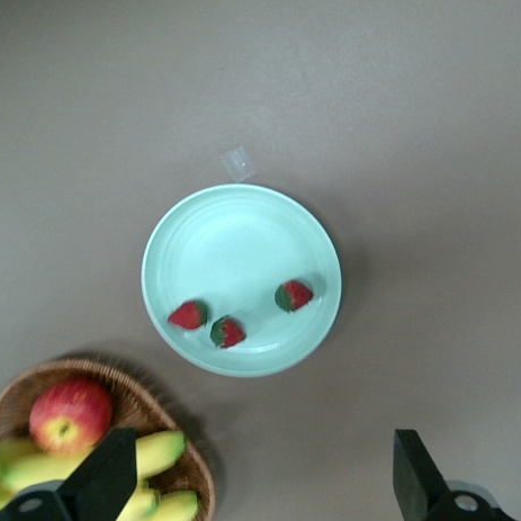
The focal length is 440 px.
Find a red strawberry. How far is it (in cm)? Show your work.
Position in the image: (189, 316)
Edges: (171, 314), (207, 314)
Span in the image = 207 - 171 = 36 px
Actual span ~ 3.5 cm
Depth = focal length * actual span / span in the image = 440 * 3.5 / 36 = 42.8 cm
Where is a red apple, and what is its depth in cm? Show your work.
Position in the image: (71, 414)
Edges: (59, 381), (81, 449)
Span in the image = sqrt((81 - 59)**2 + (449 - 381)**2) = 71 px
Actual span ~ 7.1 cm
Depth = focal length * actual span / span in the image = 440 * 7.1 / 71 = 44.0 cm
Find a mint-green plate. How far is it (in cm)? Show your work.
Position in the image: (231, 241)
Edges: (142, 280), (341, 280)
Span in the image = 341 - 142 = 199 px
Actual span ~ 19.7 cm
Depth = focal length * actual span / span in the image = 440 * 19.7 / 199 = 43.6 cm
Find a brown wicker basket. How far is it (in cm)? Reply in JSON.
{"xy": [138, 409], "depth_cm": 48.2}
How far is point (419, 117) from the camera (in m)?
0.40
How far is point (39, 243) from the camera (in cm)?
44.7
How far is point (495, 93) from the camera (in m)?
0.40
